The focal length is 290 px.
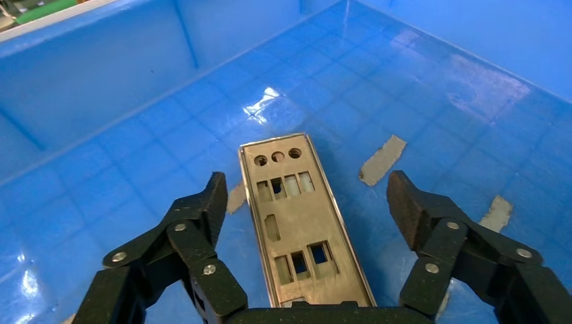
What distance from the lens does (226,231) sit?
6.96 inches

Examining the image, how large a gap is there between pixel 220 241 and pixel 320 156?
3.45 inches

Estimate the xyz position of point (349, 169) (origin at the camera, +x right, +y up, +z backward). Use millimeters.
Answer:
(42, -2, -199)

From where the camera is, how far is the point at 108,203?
18.6cm

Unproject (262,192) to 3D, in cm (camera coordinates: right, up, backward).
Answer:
(-1.5, -1.6, -17.4)

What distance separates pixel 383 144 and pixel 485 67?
5.04 inches

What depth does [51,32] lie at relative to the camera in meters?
0.164

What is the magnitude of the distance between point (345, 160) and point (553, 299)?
0.438 ft

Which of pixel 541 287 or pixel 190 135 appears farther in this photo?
pixel 190 135

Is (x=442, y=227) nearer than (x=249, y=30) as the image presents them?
Yes

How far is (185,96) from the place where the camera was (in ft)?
0.781

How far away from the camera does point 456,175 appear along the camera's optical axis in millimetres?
193

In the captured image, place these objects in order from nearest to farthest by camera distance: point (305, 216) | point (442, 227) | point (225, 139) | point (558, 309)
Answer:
1. point (558, 309)
2. point (442, 227)
3. point (305, 216)
4. point (225, 139)

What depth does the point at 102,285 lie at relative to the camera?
3.35 inches

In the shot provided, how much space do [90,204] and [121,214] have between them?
2.3 centimetres

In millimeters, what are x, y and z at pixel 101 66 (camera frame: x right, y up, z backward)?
(-121, 65, -190)

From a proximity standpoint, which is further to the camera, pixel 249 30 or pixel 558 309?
pixel 249 30

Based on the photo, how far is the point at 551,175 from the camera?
189mm

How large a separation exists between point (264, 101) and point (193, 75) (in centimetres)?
6.5

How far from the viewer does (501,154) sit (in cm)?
20.0

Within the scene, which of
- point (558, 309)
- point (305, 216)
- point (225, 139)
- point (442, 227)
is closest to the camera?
point (558, 309)

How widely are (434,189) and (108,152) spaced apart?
0.225 m

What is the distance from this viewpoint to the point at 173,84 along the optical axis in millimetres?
235
